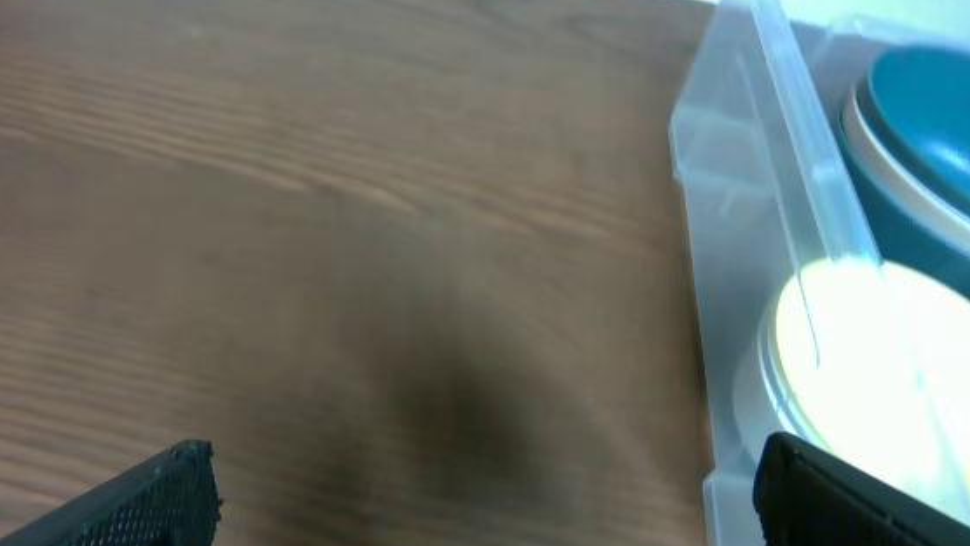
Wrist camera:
Could you tell me the side and height adjustment to line the gripper up with the blue bowl at column 942, row 98? Give it in inches.
11.8 inches right, then 0.4 inches up.

With 20 inches more along my pointing direction, would I still be short of the blue bowl at column 942, row 98? (Y/N)
N.

